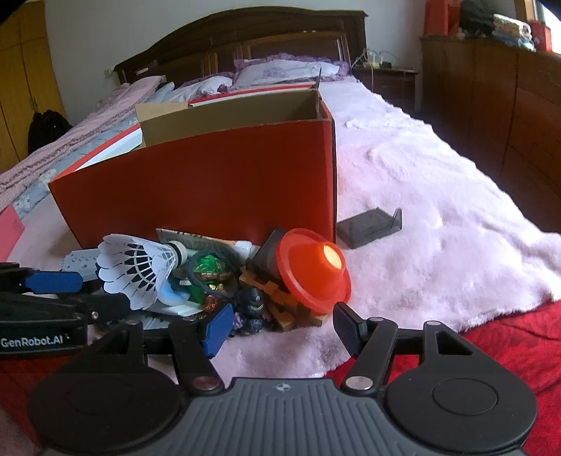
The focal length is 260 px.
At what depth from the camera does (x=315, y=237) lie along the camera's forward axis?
0.710 feet

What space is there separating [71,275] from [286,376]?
0.653 ft

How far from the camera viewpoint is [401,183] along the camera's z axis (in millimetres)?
322

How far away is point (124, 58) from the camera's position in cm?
157.1

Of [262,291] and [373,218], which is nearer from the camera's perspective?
[262,291]

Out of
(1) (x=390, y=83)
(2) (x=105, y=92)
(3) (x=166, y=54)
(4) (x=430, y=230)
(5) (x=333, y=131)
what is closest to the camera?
(5) (x=333, y=131)

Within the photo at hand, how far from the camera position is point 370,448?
3.5cm

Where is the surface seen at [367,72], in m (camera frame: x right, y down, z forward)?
(0.565, -1.144, 1.404)

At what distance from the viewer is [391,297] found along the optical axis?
19.5 centimetres

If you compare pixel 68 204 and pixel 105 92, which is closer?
pixel 68 204

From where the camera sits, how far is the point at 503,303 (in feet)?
0.53

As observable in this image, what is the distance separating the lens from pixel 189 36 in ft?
4.87

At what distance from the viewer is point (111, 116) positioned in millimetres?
1110

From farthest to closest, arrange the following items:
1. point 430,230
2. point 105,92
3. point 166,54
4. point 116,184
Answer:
point 105,92, point 166,54, point 430,230, point 116,184

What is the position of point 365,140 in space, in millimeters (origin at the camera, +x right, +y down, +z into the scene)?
(159, -200, 459)

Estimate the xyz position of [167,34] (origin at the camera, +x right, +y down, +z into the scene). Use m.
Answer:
(-0.937, -1.711, 1.463)

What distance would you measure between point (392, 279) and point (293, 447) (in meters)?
0.20

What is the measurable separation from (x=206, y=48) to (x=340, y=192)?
203.1 centimetres

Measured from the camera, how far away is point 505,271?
18.5 cm

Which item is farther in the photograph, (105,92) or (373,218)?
(105,92)

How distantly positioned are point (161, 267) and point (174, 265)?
20mm

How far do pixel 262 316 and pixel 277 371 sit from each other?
44mm

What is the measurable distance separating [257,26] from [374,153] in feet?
6.04
